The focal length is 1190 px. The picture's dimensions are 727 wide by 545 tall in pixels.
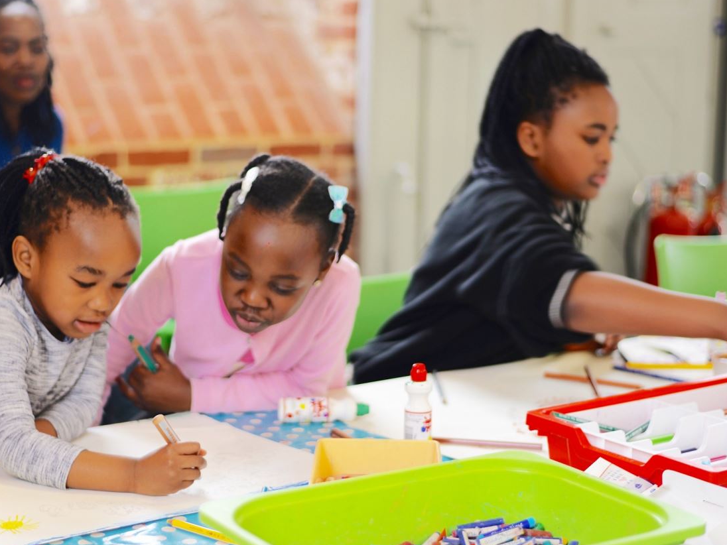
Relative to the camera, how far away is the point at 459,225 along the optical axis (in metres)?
2.13

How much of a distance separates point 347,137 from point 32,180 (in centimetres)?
226

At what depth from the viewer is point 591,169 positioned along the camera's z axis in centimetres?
218

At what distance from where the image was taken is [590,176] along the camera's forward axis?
2.19 metres

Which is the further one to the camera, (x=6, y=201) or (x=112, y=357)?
(x=112, y=357)

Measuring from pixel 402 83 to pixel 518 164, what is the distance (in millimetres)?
1561

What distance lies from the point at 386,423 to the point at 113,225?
47 centimetres

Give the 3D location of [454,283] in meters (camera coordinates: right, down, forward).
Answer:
(0.16, 0.02, 2.10)

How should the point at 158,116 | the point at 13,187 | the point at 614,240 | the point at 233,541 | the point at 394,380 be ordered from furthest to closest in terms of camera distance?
1. the point at 614,240
2. the point at 158,116
3. the point at 394,380
4. the point at 13,187
5. the point at 233,541

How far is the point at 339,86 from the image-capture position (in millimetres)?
3771

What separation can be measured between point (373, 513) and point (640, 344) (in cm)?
115

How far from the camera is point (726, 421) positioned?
1404 mm

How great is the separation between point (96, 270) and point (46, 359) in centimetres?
16

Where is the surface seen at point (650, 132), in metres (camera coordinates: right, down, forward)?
(1.02, -0.50, 4.30)

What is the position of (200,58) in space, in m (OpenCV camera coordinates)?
(-0.50, -0.66, 3.65)

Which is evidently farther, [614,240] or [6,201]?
[614,240]

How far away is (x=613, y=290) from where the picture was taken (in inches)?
74.1

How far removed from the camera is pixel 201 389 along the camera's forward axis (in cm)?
173

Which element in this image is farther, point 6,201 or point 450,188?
point 450,188

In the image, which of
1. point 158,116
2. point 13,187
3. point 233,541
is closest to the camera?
point 233,541

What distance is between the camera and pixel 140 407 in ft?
6.02

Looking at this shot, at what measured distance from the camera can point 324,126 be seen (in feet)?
12.3

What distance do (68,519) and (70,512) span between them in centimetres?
2
